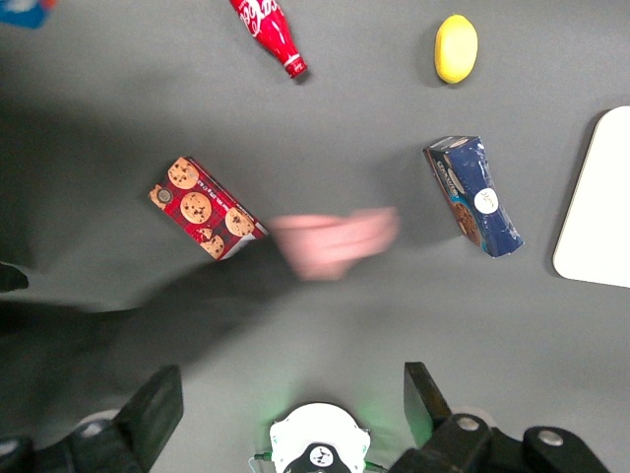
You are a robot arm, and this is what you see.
Estimate the real-world distance between the spot at [152, 427] and the spot at [412, 401]. Use mm. No need to be exact.
Answer: approximately 88 millimeters
I'd like the distance from the camera to the spot at [573, 439]. Use mm. No need to be exact.
Answer: approximately 94 millimeters
farther from camera: the spot at [525, 443] than the spot at [138, 397]? Write 1 for yes and 0 for no.
Answer: 0
what is distance of the spot at [412, 401] to the camera
Use mm. No need to be exact.
Answer: approximately 135 millimeters
